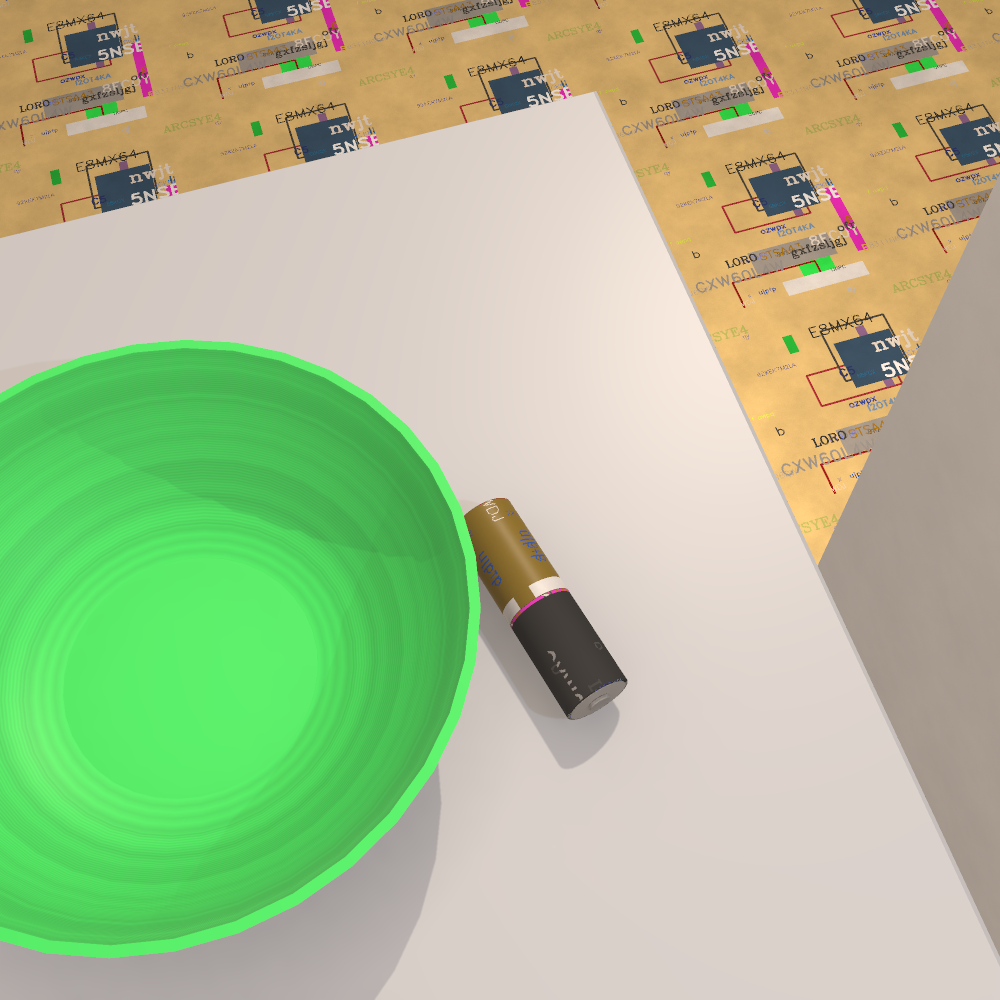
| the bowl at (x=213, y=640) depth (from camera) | 41 cm |
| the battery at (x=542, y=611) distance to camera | 39 cm |
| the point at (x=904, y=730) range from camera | 101 cm |
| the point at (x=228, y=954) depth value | 37 cm |
